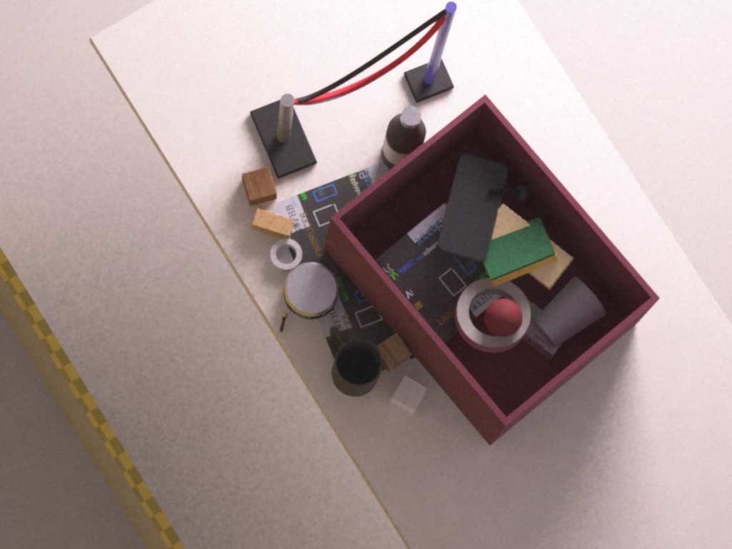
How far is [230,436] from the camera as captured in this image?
14.941ft

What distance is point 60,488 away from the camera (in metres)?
4.518

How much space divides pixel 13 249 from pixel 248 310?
17.12 inches

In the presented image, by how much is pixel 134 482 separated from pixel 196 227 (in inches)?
44.96

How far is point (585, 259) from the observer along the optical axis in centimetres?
394.2

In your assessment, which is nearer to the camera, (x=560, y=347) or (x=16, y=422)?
(x=560, y=347)

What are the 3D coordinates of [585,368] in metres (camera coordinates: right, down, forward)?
(0.340, 0.146, 3.973)

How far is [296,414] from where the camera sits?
4569 millimetres

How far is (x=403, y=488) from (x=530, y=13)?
1.179m

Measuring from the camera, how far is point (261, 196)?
395.9cm

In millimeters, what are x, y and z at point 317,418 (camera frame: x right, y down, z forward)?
(-87, 257, 4569)

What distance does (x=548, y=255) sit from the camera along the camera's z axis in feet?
12.500

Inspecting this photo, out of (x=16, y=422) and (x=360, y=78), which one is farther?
(x=16, y=422)

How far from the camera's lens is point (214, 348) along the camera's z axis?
4.583 m

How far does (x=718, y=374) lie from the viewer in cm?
398.4

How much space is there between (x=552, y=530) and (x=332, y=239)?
0.559 m

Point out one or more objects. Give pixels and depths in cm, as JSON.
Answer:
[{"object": "phone", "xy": [472, 208], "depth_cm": 384.0}]
